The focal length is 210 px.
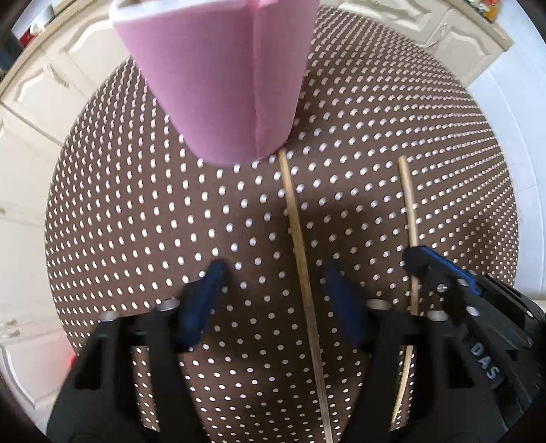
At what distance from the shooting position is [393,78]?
0.457 ft

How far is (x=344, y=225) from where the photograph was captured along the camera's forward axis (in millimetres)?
121

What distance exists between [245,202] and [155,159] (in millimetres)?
70

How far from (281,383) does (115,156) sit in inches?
7.74

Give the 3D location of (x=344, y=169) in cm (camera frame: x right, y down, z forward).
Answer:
(4.5, -3.2, 12.5)

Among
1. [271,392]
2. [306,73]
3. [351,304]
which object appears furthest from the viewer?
[306,73]

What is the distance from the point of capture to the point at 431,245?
0.12 meters

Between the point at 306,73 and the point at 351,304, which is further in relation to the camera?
the point at 306,73

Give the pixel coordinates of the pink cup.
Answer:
[221,76]

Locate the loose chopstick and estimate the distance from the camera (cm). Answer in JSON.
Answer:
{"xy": [300, 252], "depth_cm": 11.9}

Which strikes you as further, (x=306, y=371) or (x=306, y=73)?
(x=306, y=73)

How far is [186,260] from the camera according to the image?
4.56 inches

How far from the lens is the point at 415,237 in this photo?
0.12m

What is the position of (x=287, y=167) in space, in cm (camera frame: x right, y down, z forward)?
(0.8, -3.2, 12.4)

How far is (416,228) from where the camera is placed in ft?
0.40

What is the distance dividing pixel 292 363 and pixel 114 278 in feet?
0.42

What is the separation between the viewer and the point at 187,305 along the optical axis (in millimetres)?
80

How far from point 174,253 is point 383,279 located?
129 millimetres

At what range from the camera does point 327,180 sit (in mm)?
124
